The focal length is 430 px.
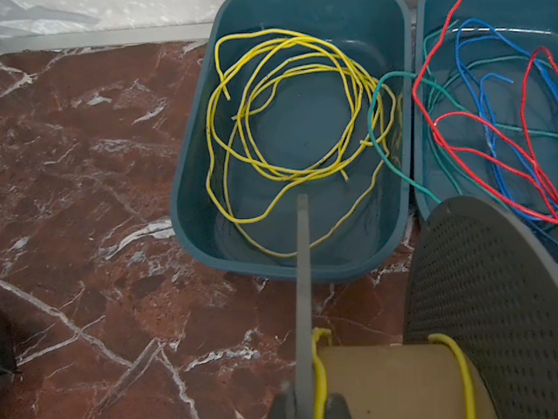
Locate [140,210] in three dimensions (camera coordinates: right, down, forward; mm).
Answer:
(-117, -1, 389)

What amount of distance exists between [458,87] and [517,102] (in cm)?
5.2

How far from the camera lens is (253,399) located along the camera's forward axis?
0.322 meters

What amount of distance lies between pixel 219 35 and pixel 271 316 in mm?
218

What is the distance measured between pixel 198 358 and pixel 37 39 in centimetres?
39.2

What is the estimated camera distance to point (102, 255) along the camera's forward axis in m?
0.381

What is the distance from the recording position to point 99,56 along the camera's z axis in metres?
0.460

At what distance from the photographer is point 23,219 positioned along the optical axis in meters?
0.405

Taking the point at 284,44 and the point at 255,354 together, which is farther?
the point at 284,44

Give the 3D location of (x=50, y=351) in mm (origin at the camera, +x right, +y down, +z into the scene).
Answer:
(-174, 101, 360)

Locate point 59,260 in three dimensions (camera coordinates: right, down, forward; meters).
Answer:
(-0.182, 0.038, 0.386)

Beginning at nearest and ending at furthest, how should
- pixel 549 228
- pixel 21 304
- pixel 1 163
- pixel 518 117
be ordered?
1. pixel 549 228
2. pixel 518 117
3. pixel 21 304
4. pixel 1 163

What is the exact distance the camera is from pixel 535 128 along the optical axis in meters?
0.351

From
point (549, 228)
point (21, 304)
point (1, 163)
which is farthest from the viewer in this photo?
point (1, 163)

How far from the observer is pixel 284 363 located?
326 mm

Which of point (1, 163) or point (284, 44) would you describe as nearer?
point (284, 44)

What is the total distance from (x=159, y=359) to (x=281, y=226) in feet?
0.426

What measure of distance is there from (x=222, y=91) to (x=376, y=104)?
133mm

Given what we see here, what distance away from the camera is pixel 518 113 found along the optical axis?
35.6 centimetres

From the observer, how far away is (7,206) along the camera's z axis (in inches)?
16.26

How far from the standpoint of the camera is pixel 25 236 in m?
0.399

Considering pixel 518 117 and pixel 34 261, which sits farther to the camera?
pixel 34 261

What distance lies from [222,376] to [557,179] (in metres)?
0.298
